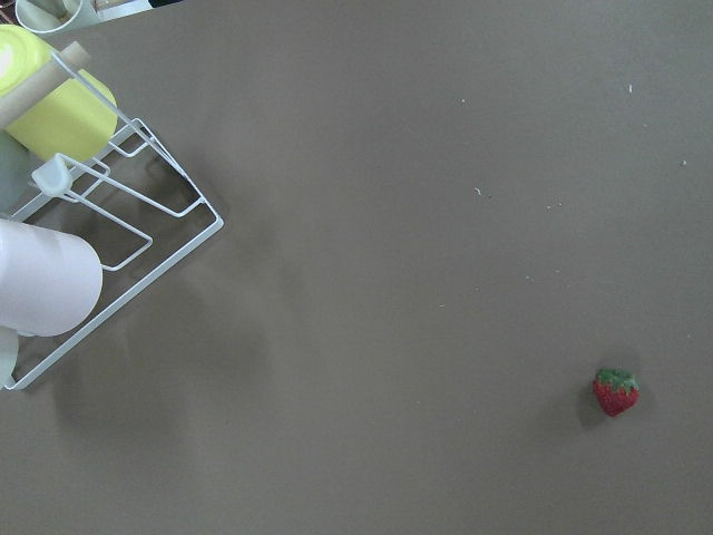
the spot at (504,395) distance from lens:
41.1 centimetres
the spot at (427,444) observed depth:
40.8 centimetres
range to the spot at (159,304):
45.0 centimetres
distance from the spot at (159,304) to the spot at (137,205):
9.5 centimetres
